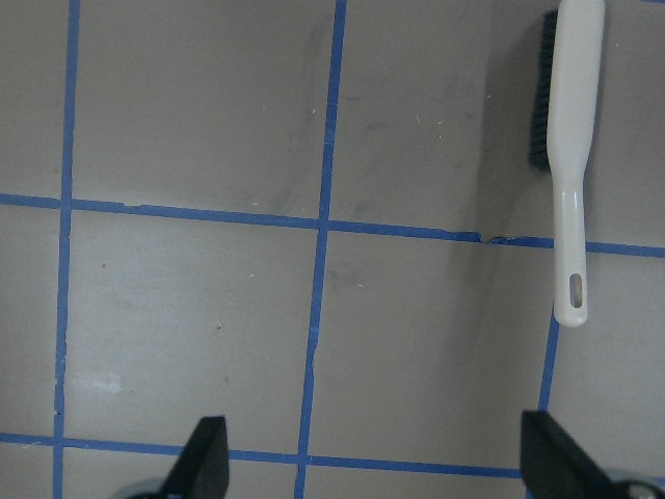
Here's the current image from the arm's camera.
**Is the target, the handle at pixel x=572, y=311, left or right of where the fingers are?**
I'd say right.

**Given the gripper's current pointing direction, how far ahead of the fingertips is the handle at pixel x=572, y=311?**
About 8.9 in, forward only.

